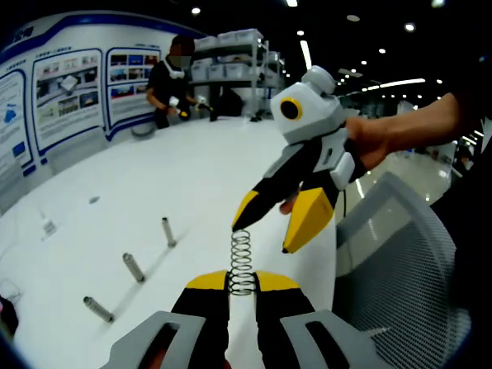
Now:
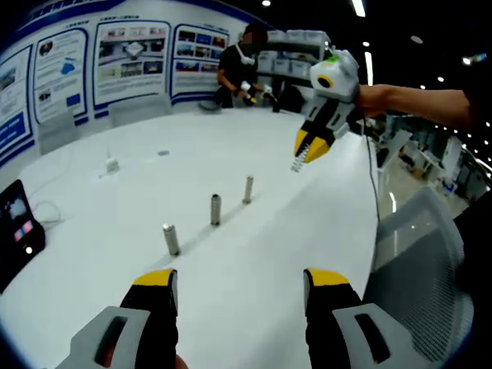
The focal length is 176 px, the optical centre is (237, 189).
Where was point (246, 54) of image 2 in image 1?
[175, 67]
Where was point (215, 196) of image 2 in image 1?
[125, 256]
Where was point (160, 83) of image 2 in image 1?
[98, 115]
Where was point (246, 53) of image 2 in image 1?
[175, 66]
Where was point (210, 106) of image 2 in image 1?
[144, 131]
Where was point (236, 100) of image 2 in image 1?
[170, 117]
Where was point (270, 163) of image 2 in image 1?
[200, 187]
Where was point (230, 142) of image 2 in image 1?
[159, 170]
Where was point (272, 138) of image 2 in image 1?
[205, 153]
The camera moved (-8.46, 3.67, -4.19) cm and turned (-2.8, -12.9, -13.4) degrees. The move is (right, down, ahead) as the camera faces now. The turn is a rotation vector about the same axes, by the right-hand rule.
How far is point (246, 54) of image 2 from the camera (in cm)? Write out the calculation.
Same point in image 1: (175, 67)
Lens distortion: too large to triangulate
Estimated depth: about 113.6 cm
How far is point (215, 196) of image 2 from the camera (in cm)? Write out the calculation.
Same point in image 1: (125, 256)
Lens distortion: too large to triangulate
Estimated depth: about 25.9 cm
